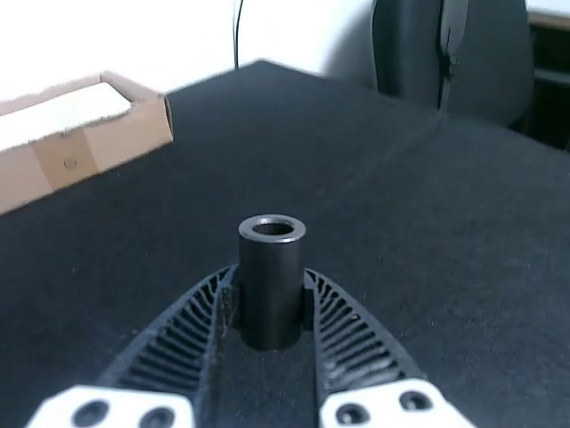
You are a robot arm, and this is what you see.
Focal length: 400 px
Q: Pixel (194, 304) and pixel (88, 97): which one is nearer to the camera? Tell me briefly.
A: Comparing pixel (194, 304) and pixel (88, 97), the smaller distance from the camera belongs to pixel (194, 304).
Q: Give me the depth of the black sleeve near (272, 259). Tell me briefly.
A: From the viewpoint of this photo, the black sleeve near (272, 259) is 0.113 m away.
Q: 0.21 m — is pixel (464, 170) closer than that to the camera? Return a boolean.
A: false
